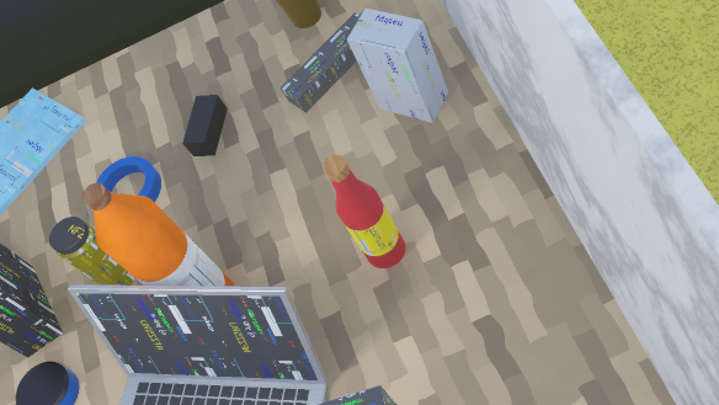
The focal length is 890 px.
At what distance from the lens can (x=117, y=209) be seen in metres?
1.11

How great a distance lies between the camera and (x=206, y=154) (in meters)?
1.49

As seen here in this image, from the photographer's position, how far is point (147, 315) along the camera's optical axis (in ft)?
3.90

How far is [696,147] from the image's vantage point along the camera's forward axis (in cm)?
207.8

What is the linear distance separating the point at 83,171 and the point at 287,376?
1.930 ft

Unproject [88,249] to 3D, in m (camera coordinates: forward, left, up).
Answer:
(1.304, 0.387, -0.068)

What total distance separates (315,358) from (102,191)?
341mm

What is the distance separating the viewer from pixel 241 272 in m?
1.36

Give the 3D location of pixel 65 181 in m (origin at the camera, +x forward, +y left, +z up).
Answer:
(1.564, 0.500, 0.035)

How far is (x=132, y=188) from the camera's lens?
59.43 inches

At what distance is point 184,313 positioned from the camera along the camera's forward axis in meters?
1.17

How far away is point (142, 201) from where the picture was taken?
1150 mm
